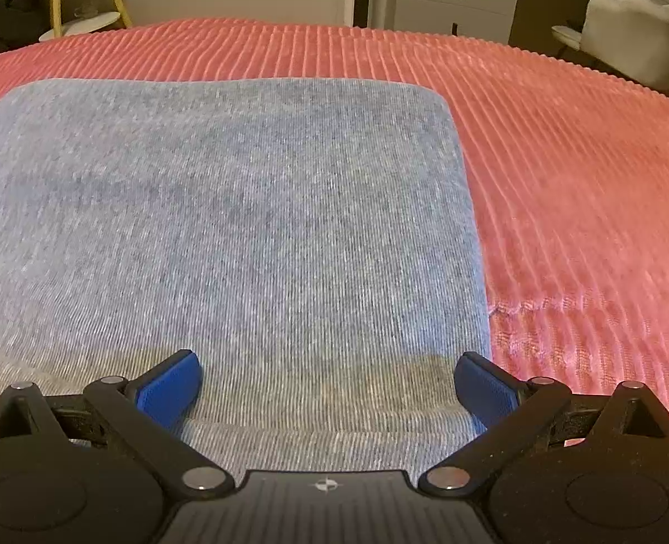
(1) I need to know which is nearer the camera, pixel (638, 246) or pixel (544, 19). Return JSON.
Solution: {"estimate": "pixel (638, 246)"}
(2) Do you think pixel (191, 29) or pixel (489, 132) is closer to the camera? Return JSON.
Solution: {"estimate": "pixel (489, 132)"}
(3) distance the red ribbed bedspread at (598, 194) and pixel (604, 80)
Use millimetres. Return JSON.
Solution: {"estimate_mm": 352}
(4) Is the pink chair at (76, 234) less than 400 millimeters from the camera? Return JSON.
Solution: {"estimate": null}
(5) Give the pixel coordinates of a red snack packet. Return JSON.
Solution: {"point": null}
